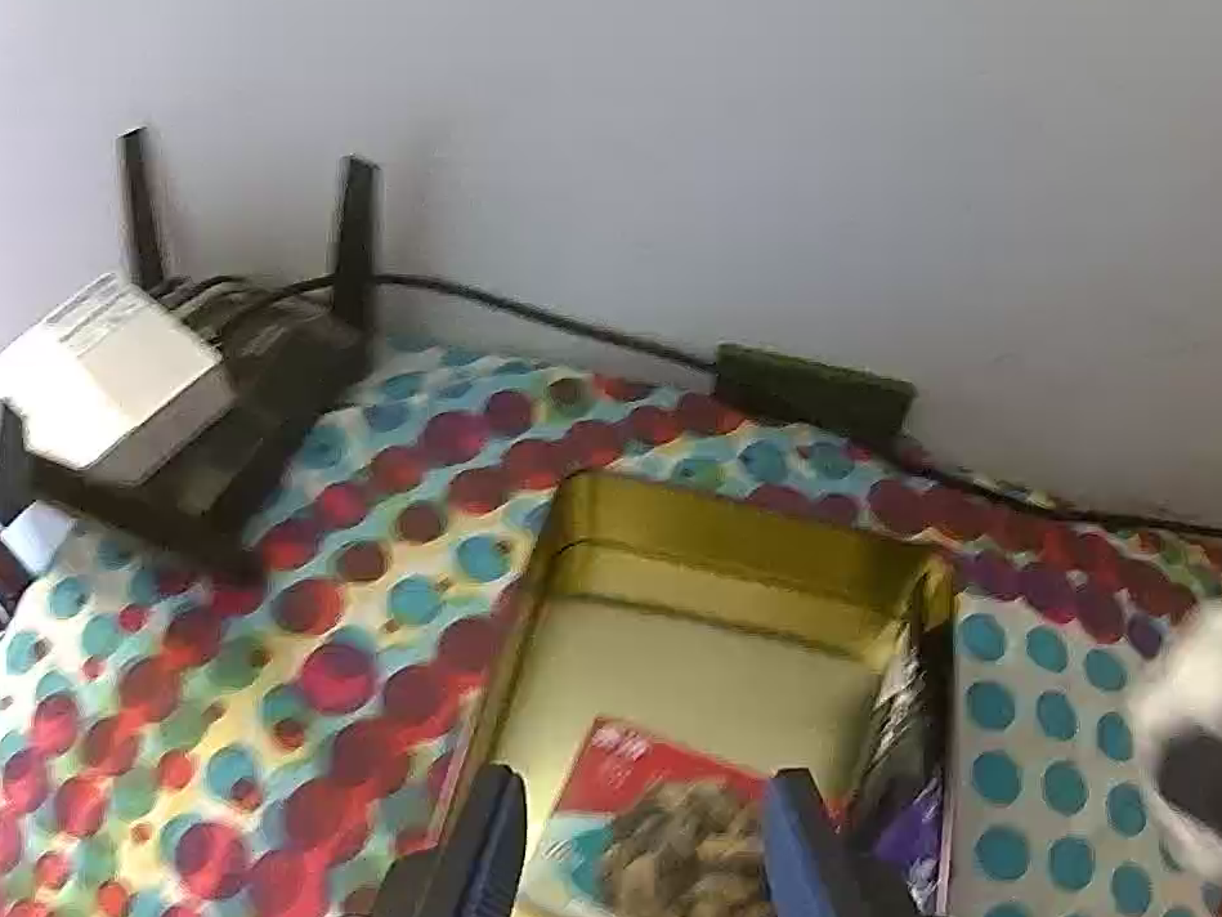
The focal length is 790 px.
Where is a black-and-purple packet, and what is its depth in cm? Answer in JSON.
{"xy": [900, 718], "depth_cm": 25.2}
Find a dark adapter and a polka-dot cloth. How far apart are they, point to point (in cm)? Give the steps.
Dark adapter: pixel (817, 389), depth ≈ 37.8 cm
Polka-dot cloth: pixel (205, 718), depth ≈ 27.8 cm
Offset across the image ≈ 30.0 cm
Depth offset = 37.8 - 27.8 = 10.0 cm
Total distance = √(offset across the image² + depth offset²) = √(30.0² + 10.0²) = 31.6 cm
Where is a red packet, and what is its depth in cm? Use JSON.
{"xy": [623, 763], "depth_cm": 26.0}
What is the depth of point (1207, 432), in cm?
33.1
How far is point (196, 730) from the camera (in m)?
0.27
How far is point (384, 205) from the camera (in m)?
0.34
